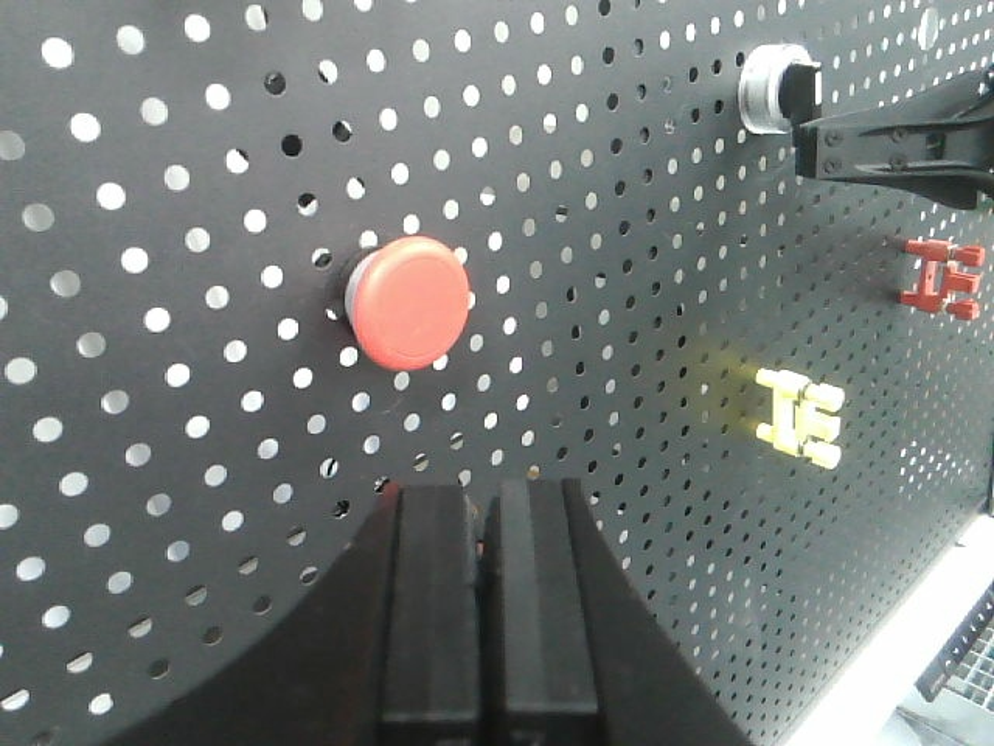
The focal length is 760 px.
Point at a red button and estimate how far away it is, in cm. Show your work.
Position in the image: (409, 288)
Edges: (357, 338), (463, 267)
Size in pixels = sqrt((463 - 357)^2 + (338 - 267)^2) = 128 px
Real size: about 3.8 cm
Depth = focal length * real size / size in pixels = 760 * 3.8 / 128 = 22.6 cm
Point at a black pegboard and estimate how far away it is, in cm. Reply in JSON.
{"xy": [654, 260], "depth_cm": 32.3}
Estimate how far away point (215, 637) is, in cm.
23.2
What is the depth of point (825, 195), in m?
0.400
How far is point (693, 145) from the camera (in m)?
0.320
